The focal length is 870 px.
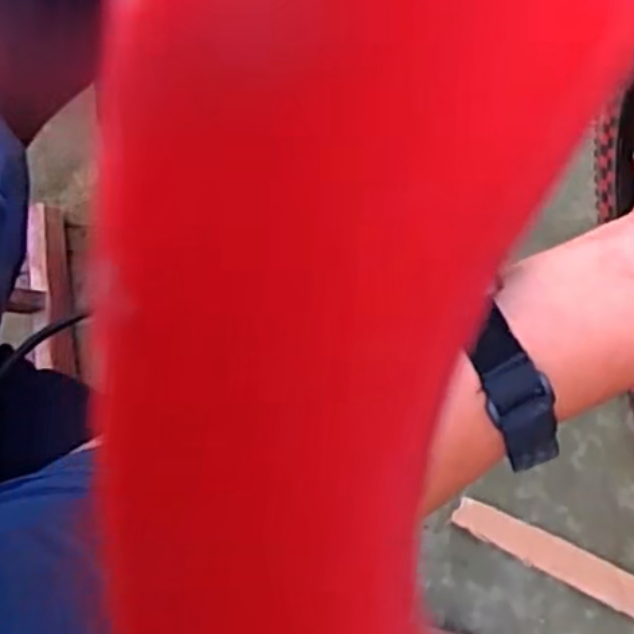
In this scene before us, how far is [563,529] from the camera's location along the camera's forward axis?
83.8cm

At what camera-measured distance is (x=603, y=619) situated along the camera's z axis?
0.816 metres

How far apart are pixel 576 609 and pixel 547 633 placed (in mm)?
37

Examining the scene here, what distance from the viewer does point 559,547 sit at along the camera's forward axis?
83.4cm

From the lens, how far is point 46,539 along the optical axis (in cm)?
28.3

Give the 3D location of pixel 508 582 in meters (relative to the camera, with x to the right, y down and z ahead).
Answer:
(0.186, 0.255, 0.832)

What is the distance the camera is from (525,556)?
837 millimetres

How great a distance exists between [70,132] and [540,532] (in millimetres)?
661

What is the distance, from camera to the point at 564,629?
0.818 m

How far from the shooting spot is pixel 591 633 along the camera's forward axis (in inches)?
32.02

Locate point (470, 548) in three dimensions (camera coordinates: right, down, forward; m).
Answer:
(0.151, 0.225, 0.842)

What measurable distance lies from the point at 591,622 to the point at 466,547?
0.136m

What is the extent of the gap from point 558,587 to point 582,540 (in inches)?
1.99

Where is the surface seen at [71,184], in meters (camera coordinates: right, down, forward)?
(-0.268, -0.147, 0.980)

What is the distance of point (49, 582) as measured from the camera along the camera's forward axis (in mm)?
267

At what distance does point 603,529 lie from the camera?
83.4 cm
